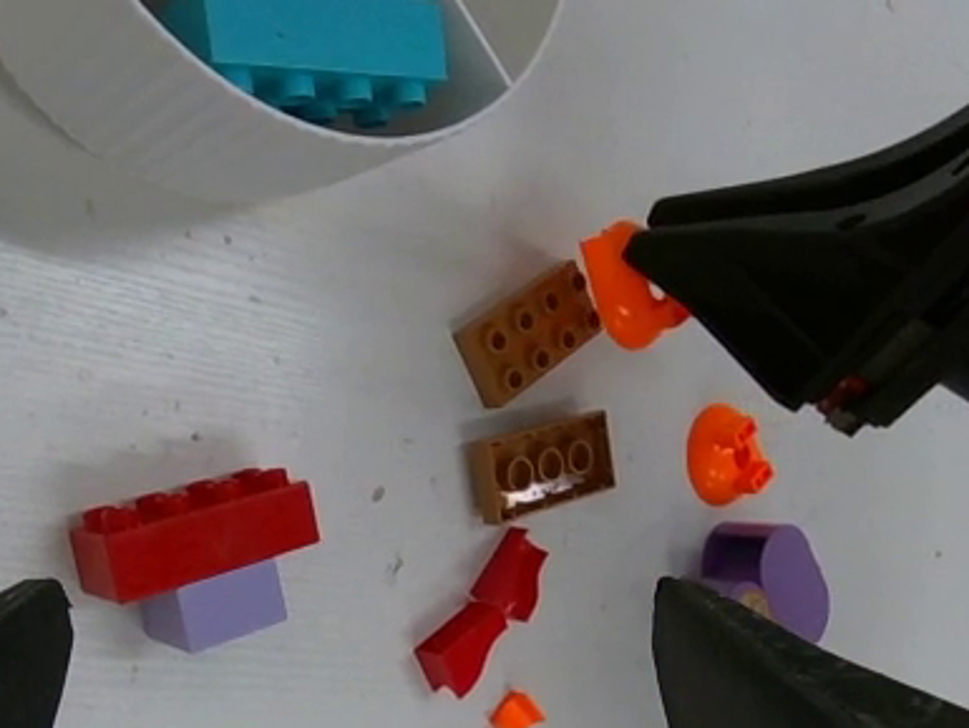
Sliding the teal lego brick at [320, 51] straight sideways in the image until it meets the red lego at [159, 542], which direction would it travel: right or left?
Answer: left
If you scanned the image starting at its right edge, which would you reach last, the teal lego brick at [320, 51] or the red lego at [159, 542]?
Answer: the red lego
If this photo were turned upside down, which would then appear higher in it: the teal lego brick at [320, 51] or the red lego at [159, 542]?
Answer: the red lego
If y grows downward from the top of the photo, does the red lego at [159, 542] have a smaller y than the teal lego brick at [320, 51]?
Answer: no
